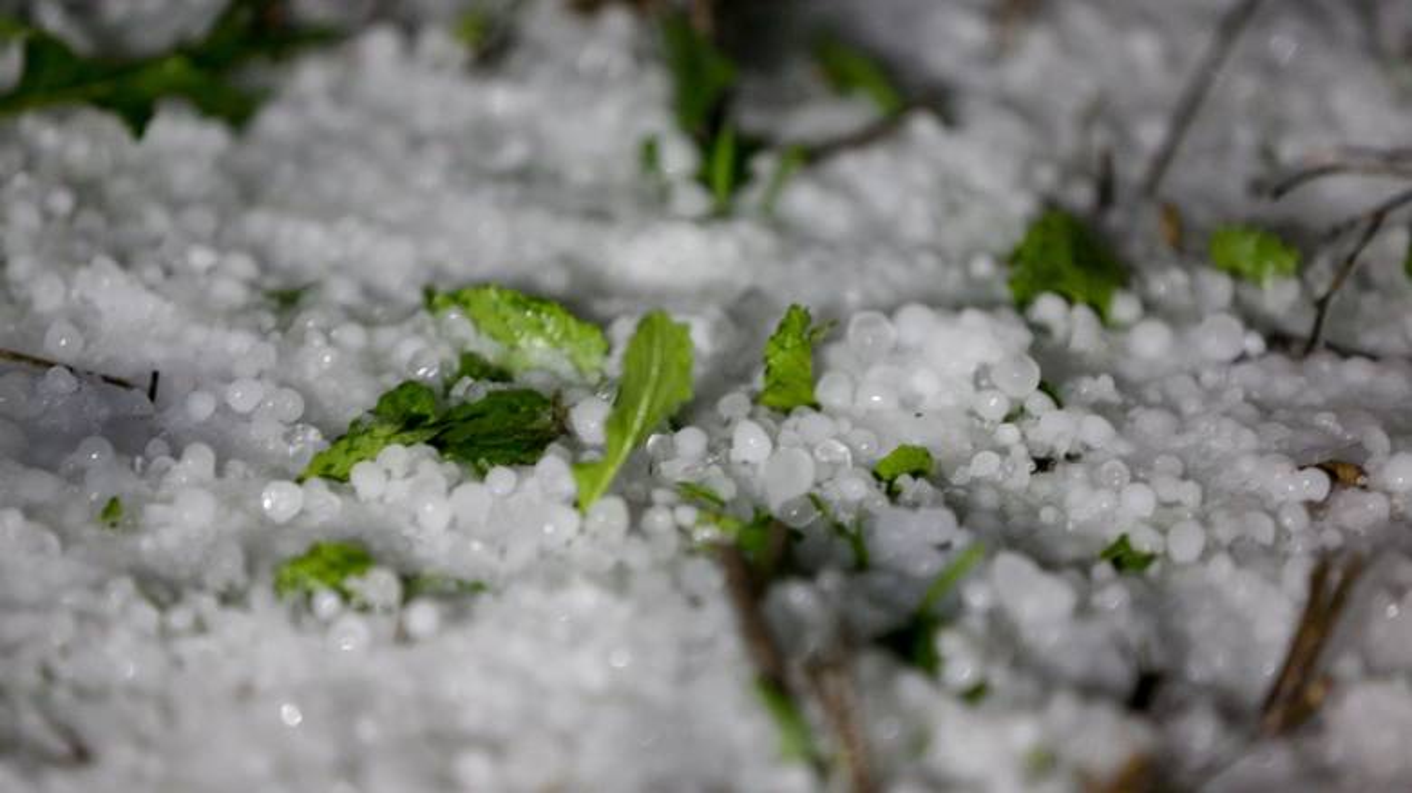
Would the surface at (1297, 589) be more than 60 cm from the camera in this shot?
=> no
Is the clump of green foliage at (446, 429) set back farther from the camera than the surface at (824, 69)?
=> no
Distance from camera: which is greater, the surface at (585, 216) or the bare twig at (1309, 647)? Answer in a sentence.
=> Between the surface at (585, 216) and the bare twig at (1309, 647), the object deeper in the scene is the surface at (585, 216).
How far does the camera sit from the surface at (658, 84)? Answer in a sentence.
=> The distance from the camera to the surface at (658, 84) is 47.1 cm.
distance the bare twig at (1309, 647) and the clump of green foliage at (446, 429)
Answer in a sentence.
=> Going straight from the bare twig at (1309, 647) to the clump of green foliage at (446, 429) covers 15.4 cm.
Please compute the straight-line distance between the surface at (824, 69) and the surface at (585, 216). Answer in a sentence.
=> The segment joining the surface at (824, 69) and the surface at (585, 216) has a length of 8.8 cm.
